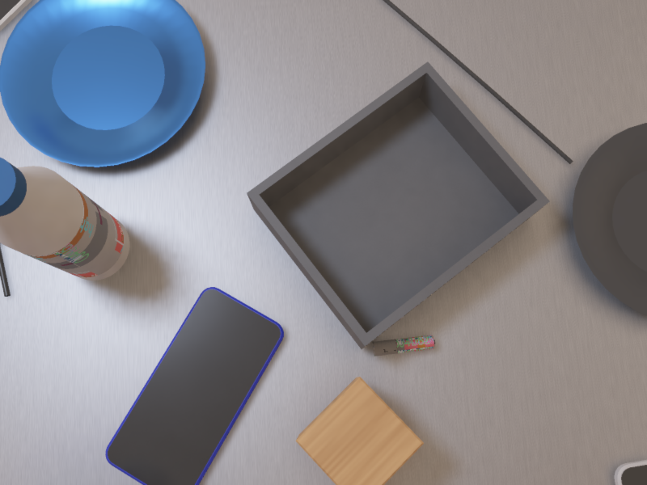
Between the battery near (403,345) and the block near (358,438), the distance is 84 millimeters.
The tray near (395,203) and the phone near (195,392) sit about 204 millimeters from each other.
From the lens, point (331,249) is about 496 millimeters away.
In this image, the depth of the phone near (195,392) is roughly 469 millimeters.
The battery near (403,345) is at a depth of 473 millimeters.
The depth of point (370,4) is 542 millimeters.
Point (370,4) and point (518,21) sit about 123 millimeters from each other.
